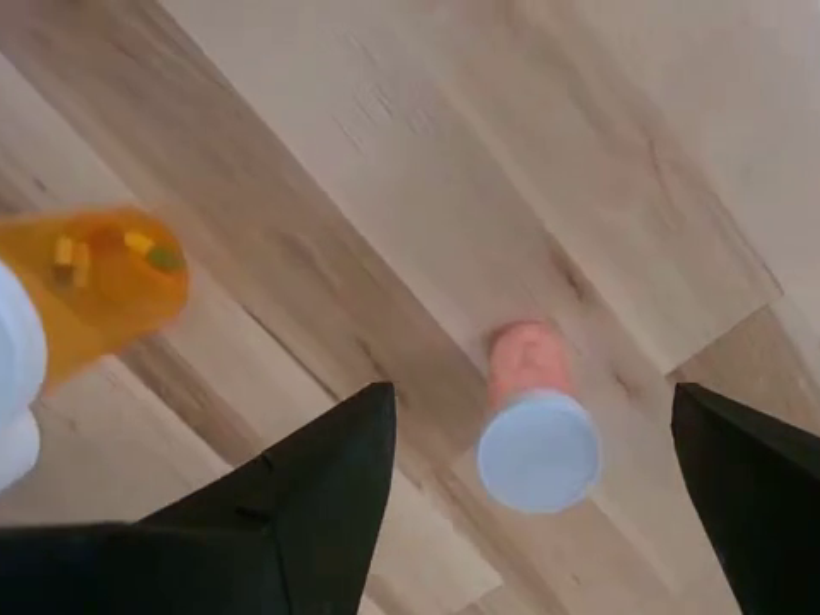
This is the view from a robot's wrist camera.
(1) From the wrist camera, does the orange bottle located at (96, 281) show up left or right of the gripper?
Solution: Looks like left.
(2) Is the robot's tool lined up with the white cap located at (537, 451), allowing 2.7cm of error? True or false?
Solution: true
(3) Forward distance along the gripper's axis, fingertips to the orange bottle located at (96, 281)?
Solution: Around 35mm forward.
